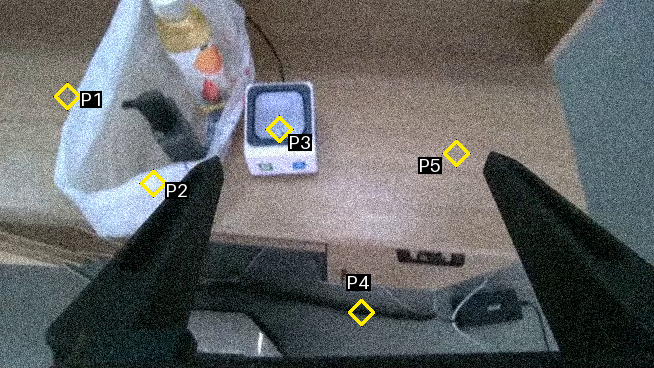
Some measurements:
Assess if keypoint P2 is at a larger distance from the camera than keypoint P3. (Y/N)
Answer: N.
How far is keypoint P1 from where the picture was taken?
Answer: About 21.0 inches.
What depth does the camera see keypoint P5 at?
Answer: About 19.6 inches.
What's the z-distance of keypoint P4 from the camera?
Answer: About 43.3 inches.
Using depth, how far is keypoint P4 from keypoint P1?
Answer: About 37.9 inches.
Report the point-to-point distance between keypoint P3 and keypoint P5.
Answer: About 10.3 inches.
